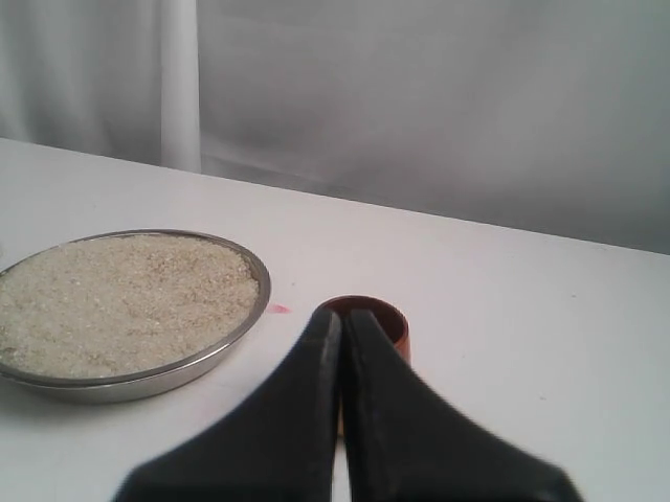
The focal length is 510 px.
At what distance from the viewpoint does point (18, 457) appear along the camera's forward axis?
0.325m

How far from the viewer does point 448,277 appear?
0.564 metres

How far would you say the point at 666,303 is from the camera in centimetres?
54.8

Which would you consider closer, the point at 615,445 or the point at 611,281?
the point at 615,445

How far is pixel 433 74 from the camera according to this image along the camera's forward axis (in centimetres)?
77.9

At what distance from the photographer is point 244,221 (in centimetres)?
66.1

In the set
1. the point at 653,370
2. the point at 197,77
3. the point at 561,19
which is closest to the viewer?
the point at 653,370

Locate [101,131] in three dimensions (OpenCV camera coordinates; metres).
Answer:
(-0.423, -0.181, 0.945)

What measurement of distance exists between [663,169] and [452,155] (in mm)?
288

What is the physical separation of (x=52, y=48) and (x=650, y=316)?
964 millimetres

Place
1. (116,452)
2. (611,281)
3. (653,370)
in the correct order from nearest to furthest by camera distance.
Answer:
(116,452)
(653,370)
(611,281)

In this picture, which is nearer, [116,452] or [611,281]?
[116,452]

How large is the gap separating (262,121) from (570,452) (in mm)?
713

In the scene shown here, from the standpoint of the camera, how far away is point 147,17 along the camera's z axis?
31.83 inches

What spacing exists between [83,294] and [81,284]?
15mm

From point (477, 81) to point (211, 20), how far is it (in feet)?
1.424

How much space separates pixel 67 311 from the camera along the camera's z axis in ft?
1.343

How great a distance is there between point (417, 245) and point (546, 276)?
14.9 centimetres

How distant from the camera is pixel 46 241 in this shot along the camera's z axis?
58.0cm

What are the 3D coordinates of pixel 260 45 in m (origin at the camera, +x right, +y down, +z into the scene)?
(-0.121, -0.303, 0.845)

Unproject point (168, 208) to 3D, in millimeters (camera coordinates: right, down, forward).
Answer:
(-218, -29, 680)

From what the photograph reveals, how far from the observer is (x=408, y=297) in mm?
522

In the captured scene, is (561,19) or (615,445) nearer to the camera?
(615,445)
